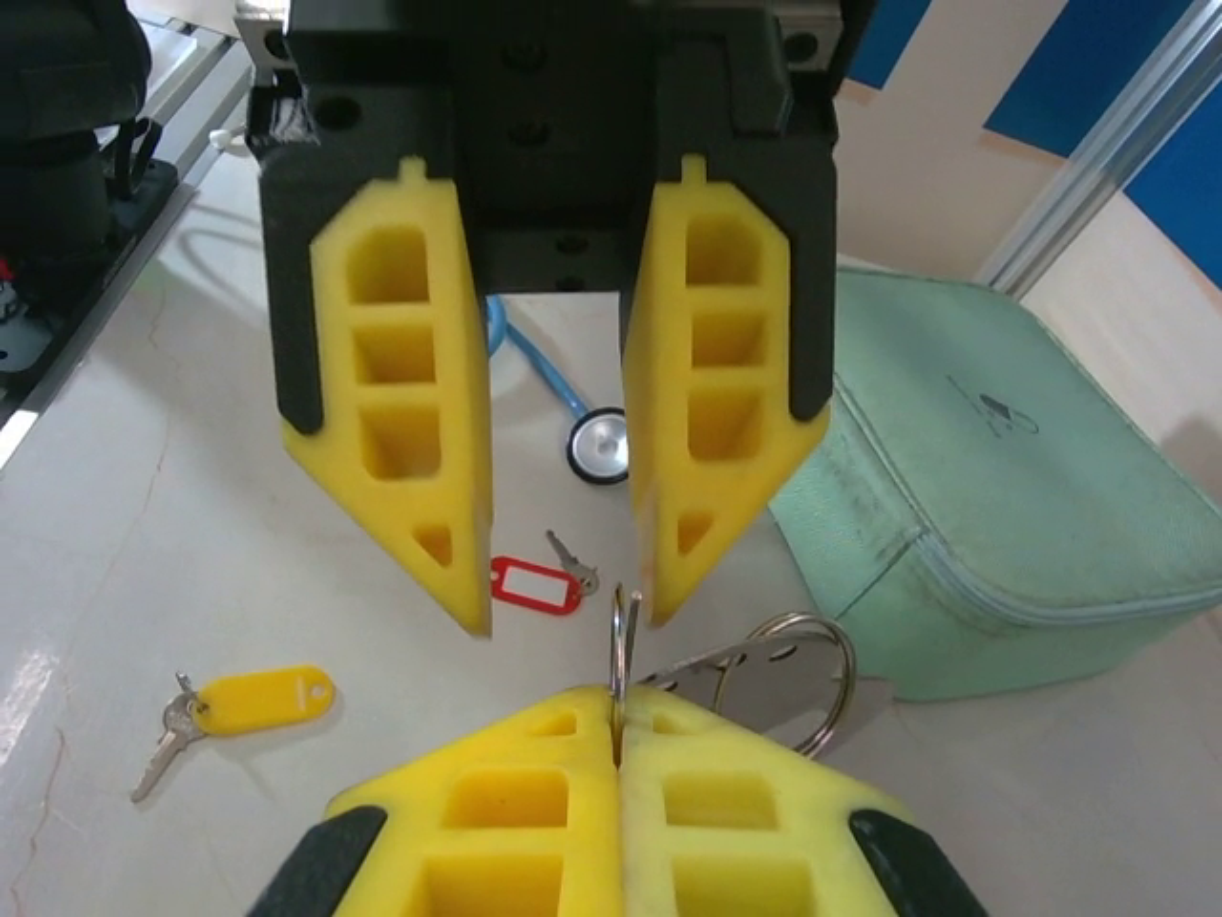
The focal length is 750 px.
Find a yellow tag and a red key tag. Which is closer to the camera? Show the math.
Yellow tag: pixel (252, 702), depth ≈ 27.9 cm
Red key tag: pixel (524, 583), depth ≈ 35.2 cm
Comparison: 27.9 < 35.2
Closer: yellow tag
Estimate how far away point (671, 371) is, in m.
0.105
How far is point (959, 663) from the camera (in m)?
0.351
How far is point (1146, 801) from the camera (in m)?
0.388
